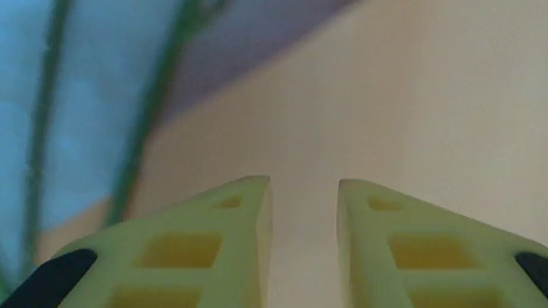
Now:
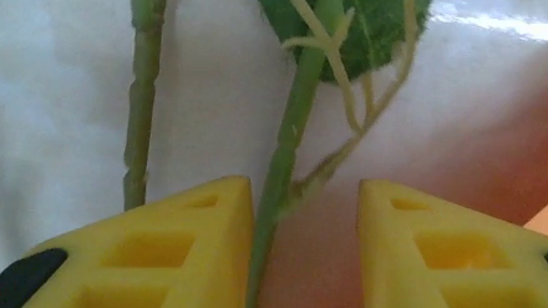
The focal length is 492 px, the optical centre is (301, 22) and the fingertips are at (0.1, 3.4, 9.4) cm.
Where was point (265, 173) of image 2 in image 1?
[179, 3]
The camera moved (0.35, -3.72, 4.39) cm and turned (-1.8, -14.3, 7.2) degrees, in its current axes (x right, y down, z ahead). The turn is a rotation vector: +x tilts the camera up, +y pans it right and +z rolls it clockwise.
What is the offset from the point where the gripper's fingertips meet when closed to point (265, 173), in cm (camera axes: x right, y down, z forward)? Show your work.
In image 1: (179, 3)
Lens distortion: small
Corrected for the turn = (179, 3) rotated by (1.8, 14.3, -7.2) degrees = (302, -4)
Disparity in y = -4 - 173 = -177 px
Pixels from centre = -4 - 22 = -26 px
Depth = (focal length * move down - pixels from centre * move ahead) / disparity = (492 * (-3.72) - (-26) * 4.39) / (-177) = (-1830.24 - (-114.14)) / (-177) = -1716.1 / (-177) = 9.7 cm
Right of the camera = (x - centre x) * depth / focal length = (265 - 301) * 9.7 / 492 = -0.7 cm
Down from the camera = (y - centre y) * depth / focal length = (173 - 22) * 9.7 / 492 = 3.0 cm
Offset = (right, down, depth) - fingertips = (-0.7, 3.0, 9.7) - (0.1, 3.4, 9.4) = (-0.8, -0.4, 0.3) cm
Would the fingertips close on that exact spot? yes
